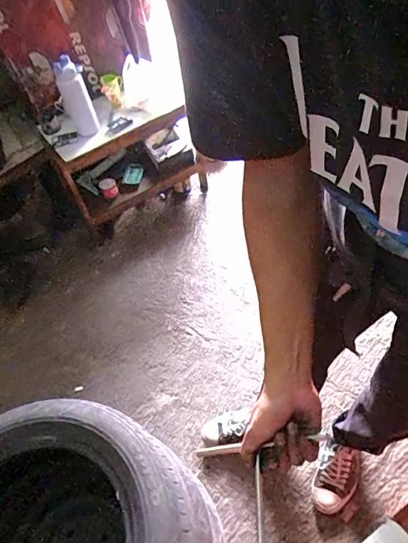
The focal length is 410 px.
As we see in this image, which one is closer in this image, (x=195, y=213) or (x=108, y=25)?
(x=108, y=25)

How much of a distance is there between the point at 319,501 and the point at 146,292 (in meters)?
0.929

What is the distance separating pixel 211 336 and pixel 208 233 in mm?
532

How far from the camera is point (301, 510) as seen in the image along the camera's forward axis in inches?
44.10

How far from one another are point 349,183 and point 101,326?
1.369 meters

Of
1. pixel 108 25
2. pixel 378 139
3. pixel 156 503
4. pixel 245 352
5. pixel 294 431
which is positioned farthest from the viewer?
pixel 108 25

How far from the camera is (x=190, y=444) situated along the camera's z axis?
4.138ft

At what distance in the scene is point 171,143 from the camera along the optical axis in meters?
1.903

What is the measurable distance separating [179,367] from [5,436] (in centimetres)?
69.3

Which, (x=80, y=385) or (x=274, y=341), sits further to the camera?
(x=80, y=385)

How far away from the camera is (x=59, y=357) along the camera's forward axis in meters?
1.525

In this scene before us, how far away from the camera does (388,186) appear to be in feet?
0.955

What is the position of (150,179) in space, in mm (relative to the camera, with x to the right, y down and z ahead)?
(-242, -417, 1865)

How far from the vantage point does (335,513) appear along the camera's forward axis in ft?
3.613

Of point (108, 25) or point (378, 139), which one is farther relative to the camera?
point (108, 25)

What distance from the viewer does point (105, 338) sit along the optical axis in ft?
5.062

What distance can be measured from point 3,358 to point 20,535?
2.851 ft

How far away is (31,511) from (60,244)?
101.1 centimetres

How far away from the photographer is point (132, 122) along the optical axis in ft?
5.412

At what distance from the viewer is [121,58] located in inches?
65.67

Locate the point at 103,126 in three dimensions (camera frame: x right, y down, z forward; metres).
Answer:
(-0.378, -0.549, 1.567)

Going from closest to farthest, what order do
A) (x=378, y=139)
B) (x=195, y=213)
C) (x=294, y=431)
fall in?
(x=378, y=139)
(x=294, y=431)
(x=195, y=213)

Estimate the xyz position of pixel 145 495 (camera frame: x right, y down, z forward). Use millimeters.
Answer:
(-99, 378, 698)
